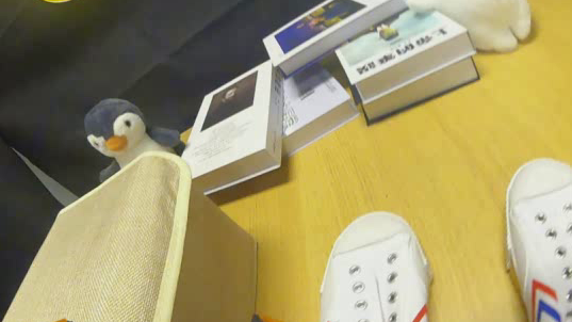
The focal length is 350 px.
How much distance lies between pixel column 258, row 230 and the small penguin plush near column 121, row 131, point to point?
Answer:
Around 11.0 in
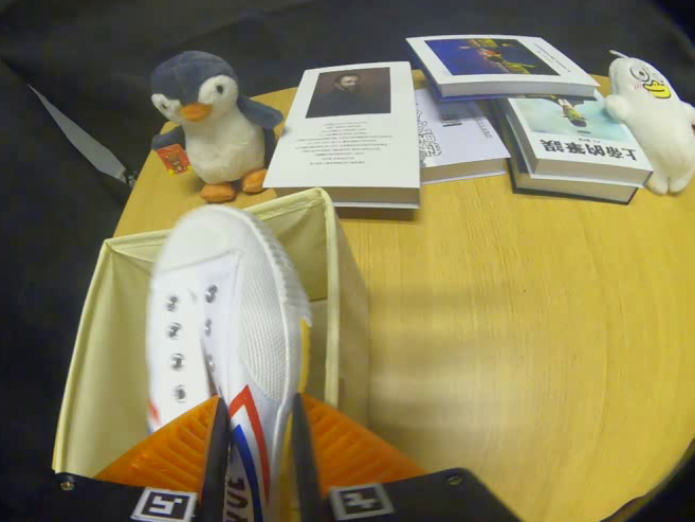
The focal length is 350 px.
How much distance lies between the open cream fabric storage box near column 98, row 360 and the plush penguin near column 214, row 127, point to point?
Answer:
Around 12.7 in
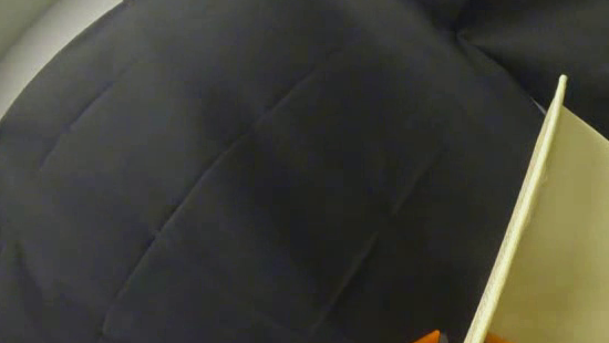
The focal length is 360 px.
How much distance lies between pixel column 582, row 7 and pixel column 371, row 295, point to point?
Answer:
Around 34.0 in
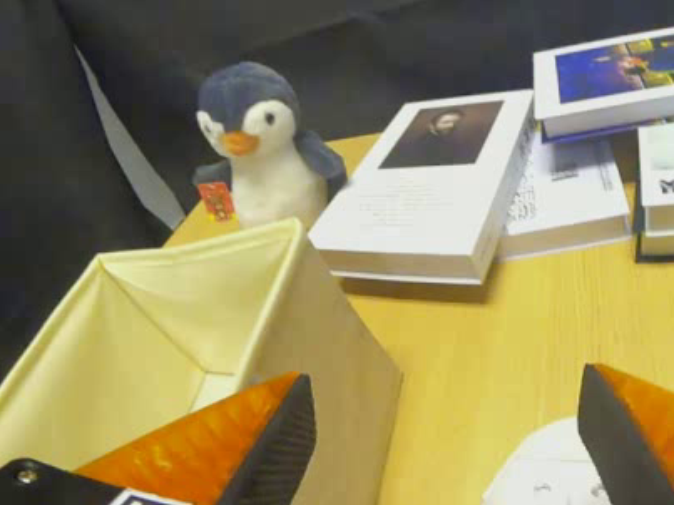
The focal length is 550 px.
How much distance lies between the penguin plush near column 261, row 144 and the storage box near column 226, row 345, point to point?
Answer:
Around 8.7 in
